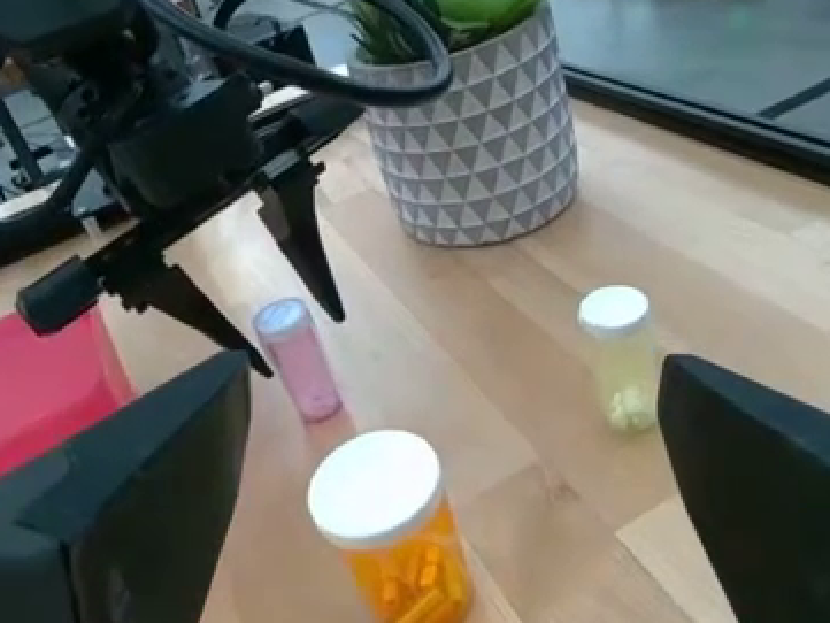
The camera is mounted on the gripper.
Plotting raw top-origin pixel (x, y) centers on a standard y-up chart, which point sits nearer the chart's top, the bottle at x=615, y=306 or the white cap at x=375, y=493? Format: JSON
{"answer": "the white cap"}
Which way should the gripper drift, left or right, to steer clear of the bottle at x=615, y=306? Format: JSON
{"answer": "left"}
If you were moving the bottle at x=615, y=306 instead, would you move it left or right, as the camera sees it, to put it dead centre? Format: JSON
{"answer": "left"}
